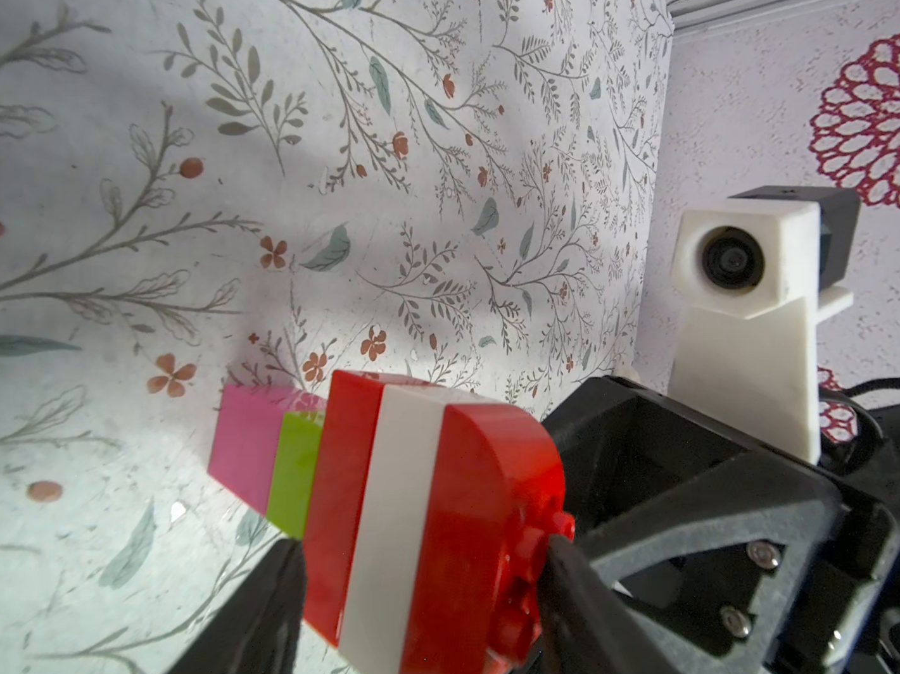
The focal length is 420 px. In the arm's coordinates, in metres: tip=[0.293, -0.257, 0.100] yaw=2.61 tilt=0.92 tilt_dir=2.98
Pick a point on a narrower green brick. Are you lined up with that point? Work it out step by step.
Narrower green brick: at (296, 468)
Where the gripper would land, going straight down: (230, 439)
Gap right in the picture ≈ -0.005 m (measured in the arm's xy plane; from this camera angle, the point appears right of the landing spot)
Gap up in the picture ≈ 0.009 m (measured in the arm's xy plane; from this camera angle, the point appears below the landing spot)
Picture right, in the arm's axes = (cos(yaw), sin(yaw)) = (cos(2.61), sin(2.61)) = (-0.862, 0.507)
Picture up, in the arm's axes = (-sin(yaw), cos(yaw)) = (-0.507, -0.862)
Move = gap right * picture right + gap up * picture up = -0.005 * (-0.862, 0.507) + 0.009 * (-0.507, -0.862) = (0.000, -0.010) m
New position = tip + move = (0.293, -0.257) + (0.000, -0.010) = (0.293, -0.267) m
Distance to move = sqrt(0.000^2 + (-0.010)^2) = 0.010 m
Lined up (within 0.02 m)? 0.010 < 0.02, so yes
